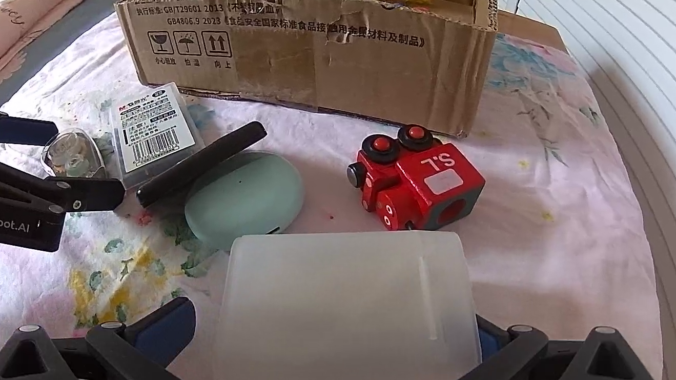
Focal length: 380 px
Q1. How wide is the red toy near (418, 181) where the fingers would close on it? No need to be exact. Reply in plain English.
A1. Looks like 6 cm.

